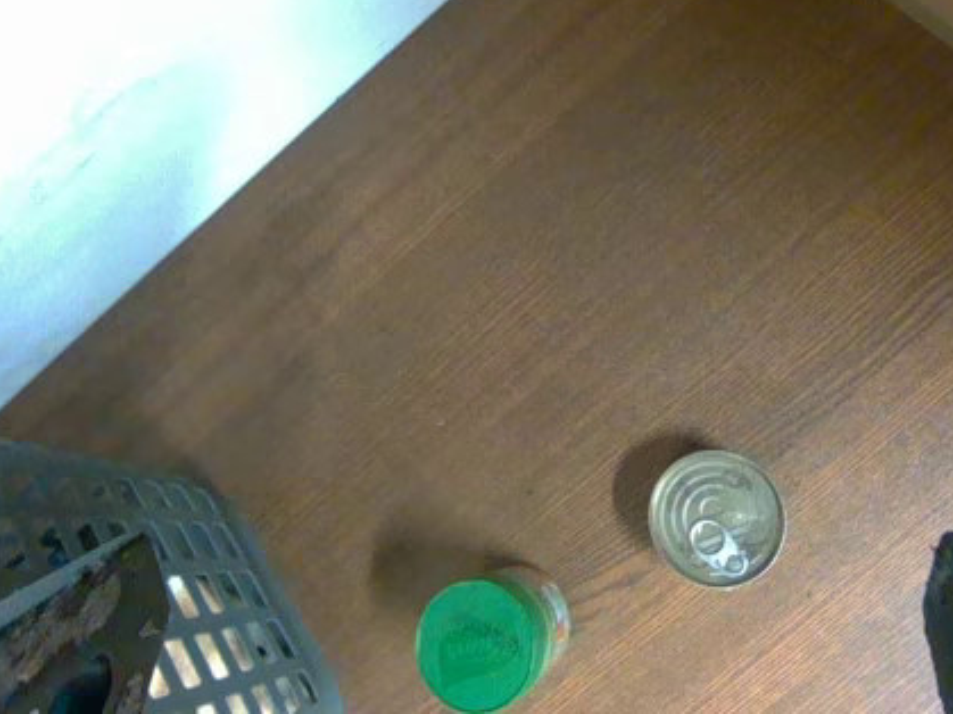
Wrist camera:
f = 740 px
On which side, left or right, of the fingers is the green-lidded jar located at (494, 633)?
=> Looks like left.
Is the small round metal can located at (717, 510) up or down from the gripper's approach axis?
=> Go down.
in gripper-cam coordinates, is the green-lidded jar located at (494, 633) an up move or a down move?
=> Down in the wrist-cam view.
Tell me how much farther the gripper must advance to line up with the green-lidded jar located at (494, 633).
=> 0.202 meters in the pointing direction.
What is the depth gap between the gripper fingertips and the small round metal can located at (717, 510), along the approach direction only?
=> 0.260 meters ahead.
